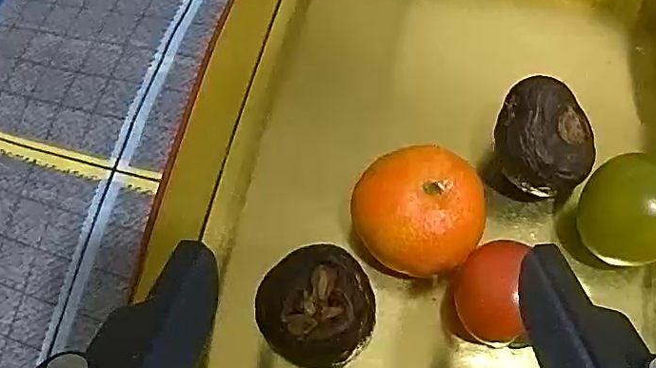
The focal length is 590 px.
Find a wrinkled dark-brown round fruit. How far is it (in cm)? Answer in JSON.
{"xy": [317, 294], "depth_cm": 15.5}
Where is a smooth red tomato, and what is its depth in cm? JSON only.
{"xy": [487, 285], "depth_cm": 15.6}
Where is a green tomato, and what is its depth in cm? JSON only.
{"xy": [629, 217], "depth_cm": 16.5}
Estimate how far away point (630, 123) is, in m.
0.22
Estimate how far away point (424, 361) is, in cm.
16.5
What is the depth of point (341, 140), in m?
0.21
